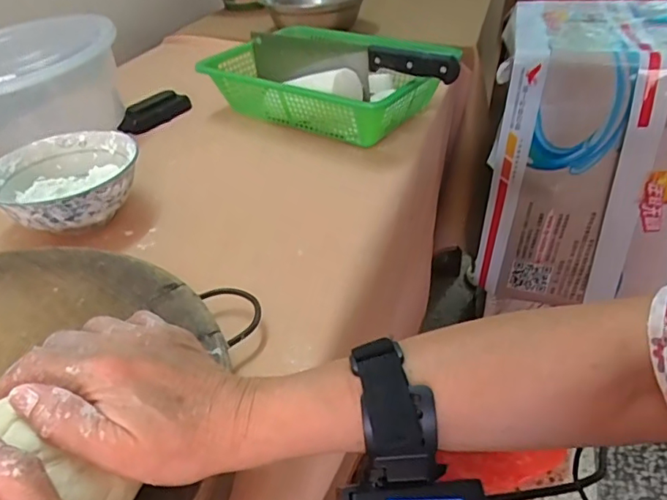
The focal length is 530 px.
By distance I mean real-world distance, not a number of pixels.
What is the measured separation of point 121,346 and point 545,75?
715mm

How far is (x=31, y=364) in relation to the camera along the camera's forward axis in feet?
0.828

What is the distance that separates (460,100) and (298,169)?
0.384m

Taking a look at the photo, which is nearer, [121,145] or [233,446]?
[233,446]

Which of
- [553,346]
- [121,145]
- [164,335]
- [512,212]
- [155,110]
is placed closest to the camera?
[553,346]

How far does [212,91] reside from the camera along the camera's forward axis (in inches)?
31.78

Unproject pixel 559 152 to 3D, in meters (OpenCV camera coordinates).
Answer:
(0.355, -0.153, 0.826)

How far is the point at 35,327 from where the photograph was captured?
0.372 meters

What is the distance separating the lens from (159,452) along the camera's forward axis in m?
0.241

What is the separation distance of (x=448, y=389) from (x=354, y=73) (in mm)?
480

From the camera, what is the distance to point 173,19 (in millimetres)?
1270

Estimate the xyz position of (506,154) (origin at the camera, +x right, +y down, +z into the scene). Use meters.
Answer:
(0.275, -0.152, 0.838)

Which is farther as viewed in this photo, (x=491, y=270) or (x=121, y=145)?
(x=491, y=270)

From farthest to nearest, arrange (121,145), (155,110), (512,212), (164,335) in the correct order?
(512,212)
(155,110)
(121,145)
(164,335)

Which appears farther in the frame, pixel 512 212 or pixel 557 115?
pixel 512 212

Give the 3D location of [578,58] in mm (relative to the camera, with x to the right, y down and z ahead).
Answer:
(359, -281, 773)

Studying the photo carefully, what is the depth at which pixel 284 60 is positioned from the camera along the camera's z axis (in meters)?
0.724

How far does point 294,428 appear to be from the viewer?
258mm

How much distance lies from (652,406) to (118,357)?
0.842ft

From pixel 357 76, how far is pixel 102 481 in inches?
21.19

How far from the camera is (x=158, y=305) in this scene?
1.267ft

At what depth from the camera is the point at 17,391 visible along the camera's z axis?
23.8 centimetres

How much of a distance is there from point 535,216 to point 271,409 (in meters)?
0.755
